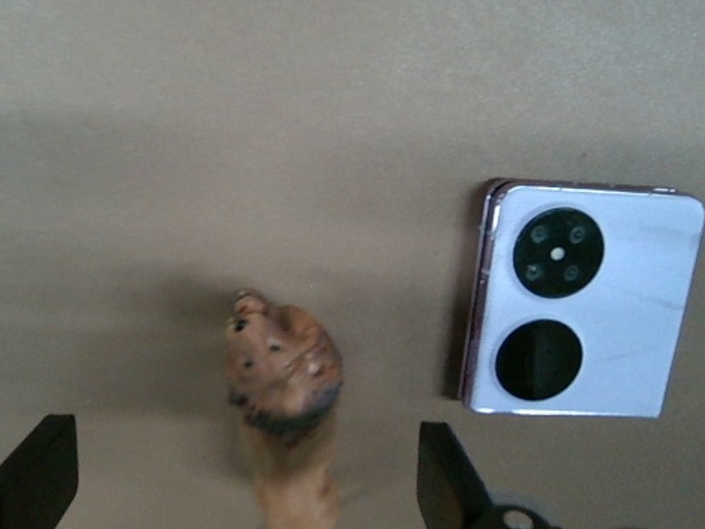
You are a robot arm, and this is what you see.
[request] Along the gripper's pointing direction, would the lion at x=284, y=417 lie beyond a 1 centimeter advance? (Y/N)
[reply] Y
